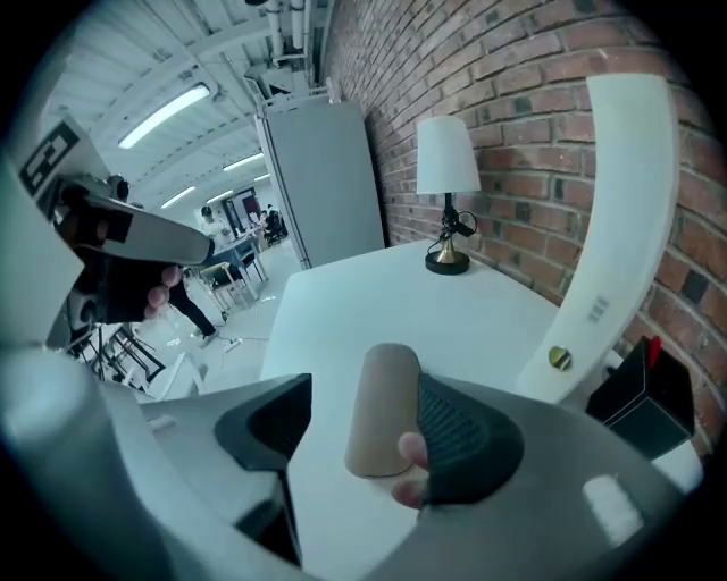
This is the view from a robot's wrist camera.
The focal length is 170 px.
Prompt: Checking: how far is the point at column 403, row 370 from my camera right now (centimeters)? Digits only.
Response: 18.5

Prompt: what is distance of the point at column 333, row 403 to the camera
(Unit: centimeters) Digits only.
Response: 21.2

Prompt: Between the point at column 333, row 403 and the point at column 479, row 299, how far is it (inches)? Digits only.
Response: 13.9

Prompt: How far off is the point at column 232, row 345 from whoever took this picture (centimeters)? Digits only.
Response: 145.4

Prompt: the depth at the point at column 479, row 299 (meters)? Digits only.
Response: 0.337

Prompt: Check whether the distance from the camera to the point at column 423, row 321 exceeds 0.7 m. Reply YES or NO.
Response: NO

